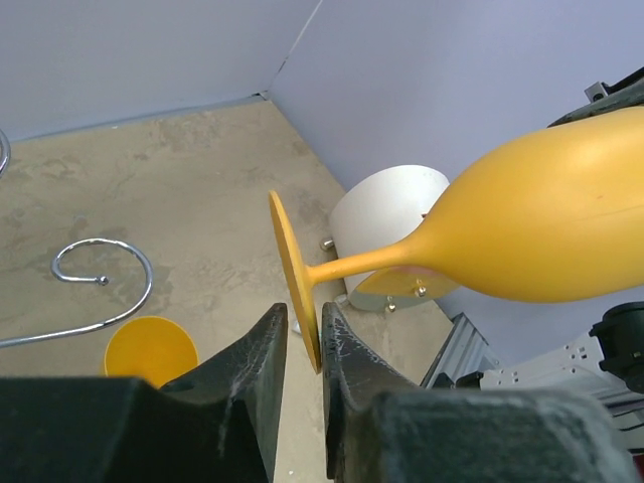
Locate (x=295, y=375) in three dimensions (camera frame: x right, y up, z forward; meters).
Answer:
(-0.050, -0.207, 0.619)

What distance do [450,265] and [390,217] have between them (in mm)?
467

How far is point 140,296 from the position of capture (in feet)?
1.78

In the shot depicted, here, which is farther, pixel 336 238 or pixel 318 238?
pixel 318 238

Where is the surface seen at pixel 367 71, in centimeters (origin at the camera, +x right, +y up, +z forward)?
(8.8, 37.4, 84.2)

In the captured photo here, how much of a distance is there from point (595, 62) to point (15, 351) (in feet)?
3.00

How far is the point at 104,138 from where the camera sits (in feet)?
2.10

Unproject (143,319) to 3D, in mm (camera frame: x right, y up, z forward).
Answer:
(-174, -71, 369)

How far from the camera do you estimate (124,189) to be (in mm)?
613

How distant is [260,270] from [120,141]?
0.32 meters

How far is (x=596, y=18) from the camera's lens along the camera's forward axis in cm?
61.3

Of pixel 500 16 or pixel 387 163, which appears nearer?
pixel 500 16

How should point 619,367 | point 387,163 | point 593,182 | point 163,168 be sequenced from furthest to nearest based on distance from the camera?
1. point 387,163
2. point 163,168
3. point 619,367
4. point 593,182

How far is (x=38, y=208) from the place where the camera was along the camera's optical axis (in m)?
0.52

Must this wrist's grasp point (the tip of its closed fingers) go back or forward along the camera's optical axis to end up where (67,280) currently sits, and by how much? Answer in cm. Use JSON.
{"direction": "forward", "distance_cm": 34.5}

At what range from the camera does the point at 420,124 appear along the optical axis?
2.717 feet

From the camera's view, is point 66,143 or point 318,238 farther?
point 318,238

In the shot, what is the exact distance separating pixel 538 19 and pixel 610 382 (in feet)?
1.89

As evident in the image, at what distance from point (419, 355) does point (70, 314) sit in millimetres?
618

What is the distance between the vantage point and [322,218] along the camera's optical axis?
0.85m

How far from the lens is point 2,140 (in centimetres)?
52.6

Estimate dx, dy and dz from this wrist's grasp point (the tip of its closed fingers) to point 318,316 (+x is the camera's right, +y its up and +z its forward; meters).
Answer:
(-0.007, -0.104, 0.560)

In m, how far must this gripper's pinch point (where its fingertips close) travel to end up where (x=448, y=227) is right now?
0.07

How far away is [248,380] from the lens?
7.6 centimetres

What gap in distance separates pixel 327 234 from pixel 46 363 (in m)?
0.53

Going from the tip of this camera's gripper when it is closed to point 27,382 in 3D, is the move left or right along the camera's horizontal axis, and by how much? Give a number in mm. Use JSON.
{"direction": "left", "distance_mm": 18}

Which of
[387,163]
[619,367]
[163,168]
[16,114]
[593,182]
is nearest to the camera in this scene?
[593,182]
